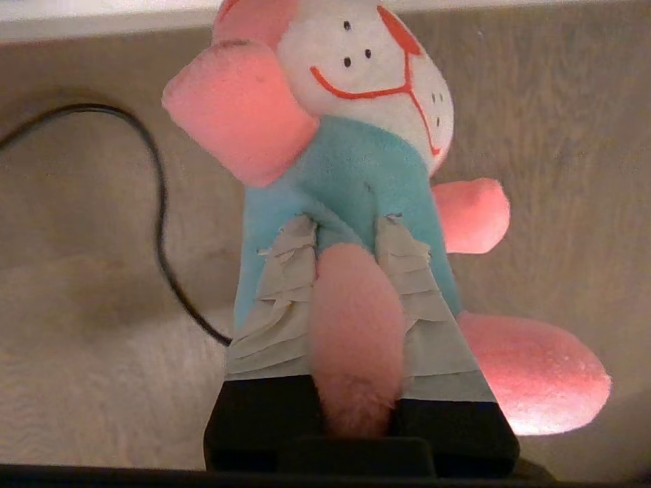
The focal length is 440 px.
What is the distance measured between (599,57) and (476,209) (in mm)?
692

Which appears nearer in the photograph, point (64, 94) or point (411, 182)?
point (411, 182)

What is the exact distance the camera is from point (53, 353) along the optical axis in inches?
20.61

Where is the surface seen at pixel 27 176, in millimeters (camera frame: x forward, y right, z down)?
(445, -318, -72)

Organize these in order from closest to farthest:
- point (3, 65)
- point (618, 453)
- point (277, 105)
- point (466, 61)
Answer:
1. point (277, 105)
2. point (3, 65)
3. point (466, 61)
4. point (618, 453)

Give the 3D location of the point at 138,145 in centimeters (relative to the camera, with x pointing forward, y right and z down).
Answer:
(47.8, -21.0, -11.1)

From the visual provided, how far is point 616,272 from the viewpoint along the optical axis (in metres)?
0.90

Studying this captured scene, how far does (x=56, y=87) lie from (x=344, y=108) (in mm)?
429

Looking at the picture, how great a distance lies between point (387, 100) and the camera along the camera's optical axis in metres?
0.14

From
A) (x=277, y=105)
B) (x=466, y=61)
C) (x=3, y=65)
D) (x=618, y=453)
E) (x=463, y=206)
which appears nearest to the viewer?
(x=277, y=105)

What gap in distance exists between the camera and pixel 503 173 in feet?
2.28

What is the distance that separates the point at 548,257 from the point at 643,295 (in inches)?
12.83

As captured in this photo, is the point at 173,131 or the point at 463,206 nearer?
the point at 463,206

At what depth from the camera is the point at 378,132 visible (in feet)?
0.43

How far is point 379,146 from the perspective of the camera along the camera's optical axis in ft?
0.42

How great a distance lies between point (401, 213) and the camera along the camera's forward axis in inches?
5.02

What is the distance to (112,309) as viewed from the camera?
53.1 centimetres

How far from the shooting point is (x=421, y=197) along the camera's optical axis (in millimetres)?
135

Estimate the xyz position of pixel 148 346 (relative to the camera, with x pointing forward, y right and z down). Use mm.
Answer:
(566, -237, 136)

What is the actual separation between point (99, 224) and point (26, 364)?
20.7 centimetres

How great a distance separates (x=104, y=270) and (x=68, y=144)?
151 mm

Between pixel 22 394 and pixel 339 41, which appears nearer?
pixel 339 41

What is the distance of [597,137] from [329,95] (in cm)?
77.4
